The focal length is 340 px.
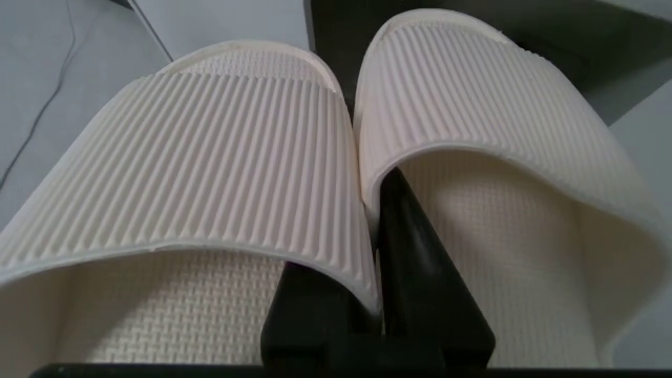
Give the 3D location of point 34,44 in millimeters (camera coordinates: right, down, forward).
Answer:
(-1037, -495, 1195)

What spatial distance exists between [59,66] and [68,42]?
0.10 metres

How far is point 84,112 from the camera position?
105.7 centimetres

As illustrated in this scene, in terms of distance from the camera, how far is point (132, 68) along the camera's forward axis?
1.10m

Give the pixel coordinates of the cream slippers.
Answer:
(232, 158)

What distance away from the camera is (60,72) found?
1.14 meters

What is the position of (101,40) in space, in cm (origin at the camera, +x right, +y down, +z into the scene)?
(-78.6, -49.9, 116.7)

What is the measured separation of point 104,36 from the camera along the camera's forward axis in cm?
117.2

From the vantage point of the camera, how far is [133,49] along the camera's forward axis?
113.3 centimetres

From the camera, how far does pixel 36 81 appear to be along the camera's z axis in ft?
3.71

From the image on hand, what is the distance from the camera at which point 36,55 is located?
3.857 ft

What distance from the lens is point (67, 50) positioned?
1167 millimetres
